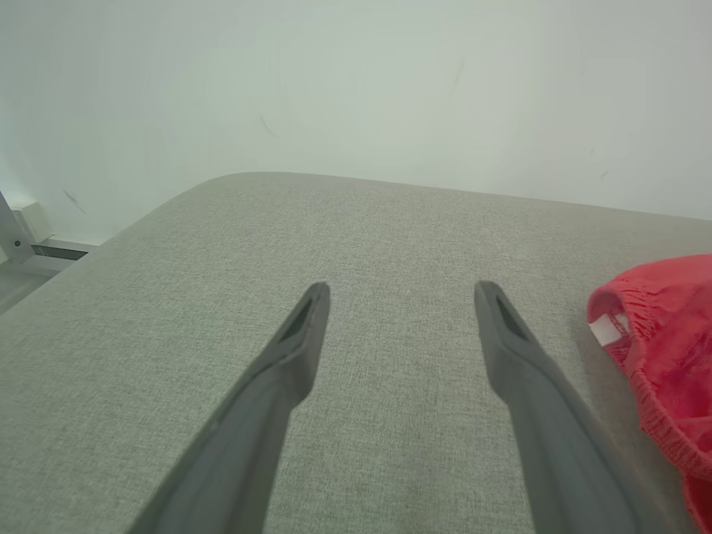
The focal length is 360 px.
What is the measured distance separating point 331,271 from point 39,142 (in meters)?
0.811

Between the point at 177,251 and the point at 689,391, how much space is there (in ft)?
1.271

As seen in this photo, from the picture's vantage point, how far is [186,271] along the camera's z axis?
309mm

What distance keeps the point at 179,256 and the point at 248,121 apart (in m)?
0.414

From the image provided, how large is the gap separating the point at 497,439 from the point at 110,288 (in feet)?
0.987

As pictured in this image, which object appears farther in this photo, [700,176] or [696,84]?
[700,176]

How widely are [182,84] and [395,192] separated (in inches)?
18.05

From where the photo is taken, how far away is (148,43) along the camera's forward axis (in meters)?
0.627

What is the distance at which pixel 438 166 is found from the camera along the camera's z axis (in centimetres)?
63.0

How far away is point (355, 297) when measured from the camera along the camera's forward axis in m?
0.268

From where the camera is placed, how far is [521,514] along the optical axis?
149 mm

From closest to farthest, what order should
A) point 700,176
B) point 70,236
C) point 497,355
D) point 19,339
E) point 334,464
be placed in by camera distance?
point 497,355
point 334,464
point 19,339
point 700,176
point 70,236

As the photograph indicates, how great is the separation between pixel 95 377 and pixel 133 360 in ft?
0.070

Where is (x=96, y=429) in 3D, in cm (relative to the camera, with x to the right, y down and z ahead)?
(-13.6, 8.6, 19.6)

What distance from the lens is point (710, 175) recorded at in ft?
1.763

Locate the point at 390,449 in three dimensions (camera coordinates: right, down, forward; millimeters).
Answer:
(18, 95, 181)

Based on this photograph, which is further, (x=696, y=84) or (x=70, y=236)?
(x=70, y=236)

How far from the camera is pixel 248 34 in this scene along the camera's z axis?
58.9cm

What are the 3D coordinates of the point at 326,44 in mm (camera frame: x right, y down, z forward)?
(-44, -344, 573)

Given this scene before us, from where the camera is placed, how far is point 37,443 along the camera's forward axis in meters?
0.191

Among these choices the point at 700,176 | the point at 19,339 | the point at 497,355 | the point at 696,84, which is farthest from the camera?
the point at 700,176

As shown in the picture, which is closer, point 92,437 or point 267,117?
point 92,437

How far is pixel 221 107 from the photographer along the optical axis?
65.6 centimetres
